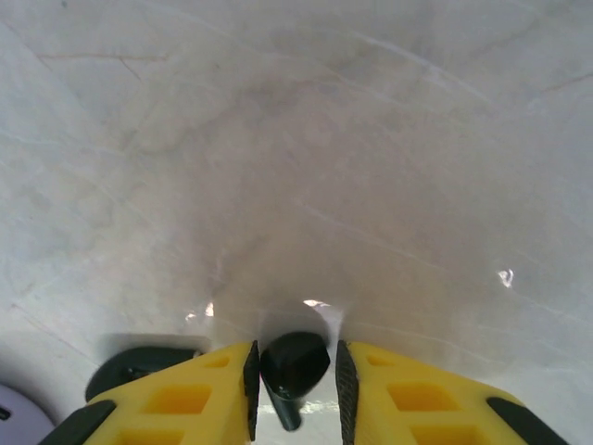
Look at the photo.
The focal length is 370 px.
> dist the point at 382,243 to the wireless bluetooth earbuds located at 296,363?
~3.5 cm
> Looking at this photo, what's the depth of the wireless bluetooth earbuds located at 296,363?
~8.5 cm
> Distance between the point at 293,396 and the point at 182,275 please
~3.9 cm
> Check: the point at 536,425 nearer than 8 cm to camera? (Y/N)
Y
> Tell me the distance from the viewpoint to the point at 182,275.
~8.9 cm
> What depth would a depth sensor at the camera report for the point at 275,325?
~9.1 cm
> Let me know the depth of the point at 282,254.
~8.3 cm
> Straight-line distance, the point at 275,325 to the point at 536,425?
~5.5 cm
